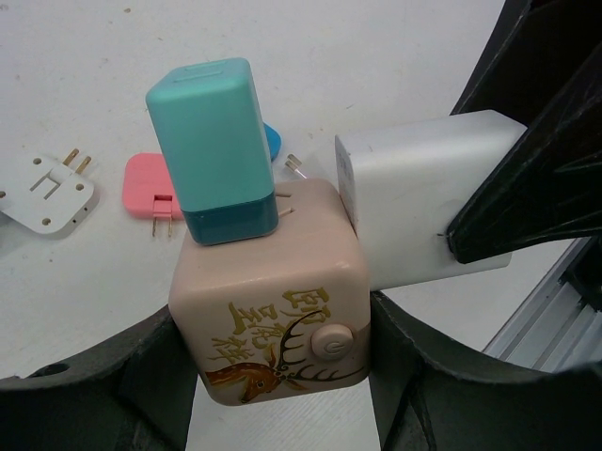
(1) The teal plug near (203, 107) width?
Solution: The span of the teal plug near (203, 107) from edge to edge is 26 millimeters.
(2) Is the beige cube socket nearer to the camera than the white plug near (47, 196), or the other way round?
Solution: Measured from the camera, the closer of the white plug near (47, 196) and the beige cube socket is the beige cube socket.
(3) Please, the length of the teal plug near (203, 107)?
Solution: The true length of the teal plug near (203, 107), not its pixel size, is 50 millimeters.
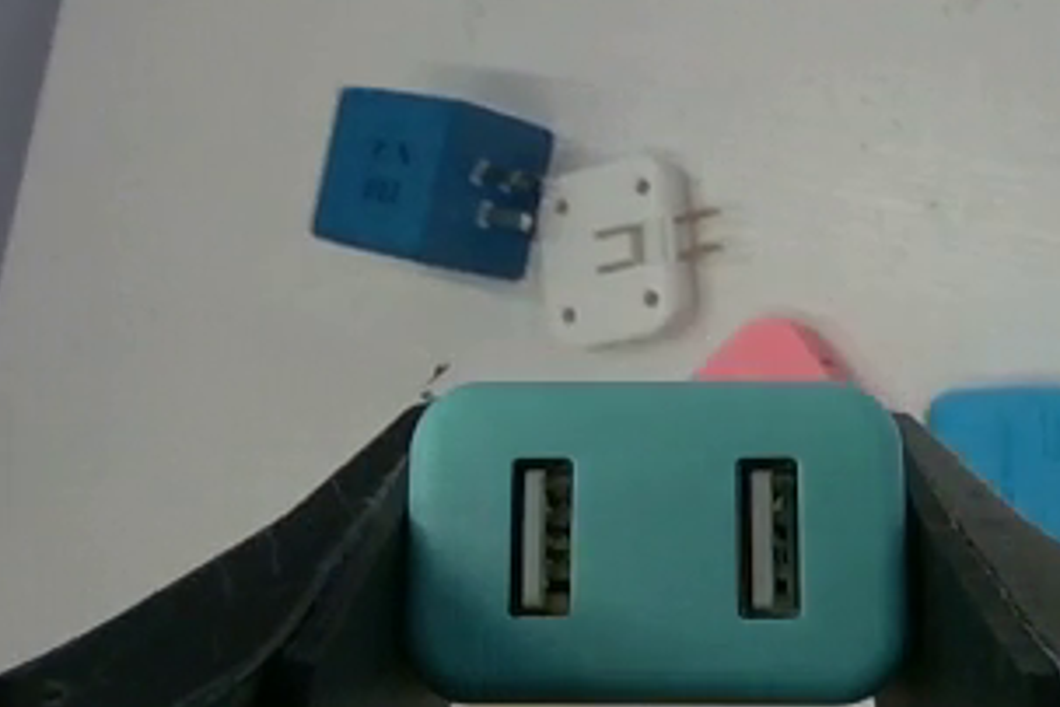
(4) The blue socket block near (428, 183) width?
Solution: The span of the blue socket block near (428, 183) from edge to edge is 79 millimeters.
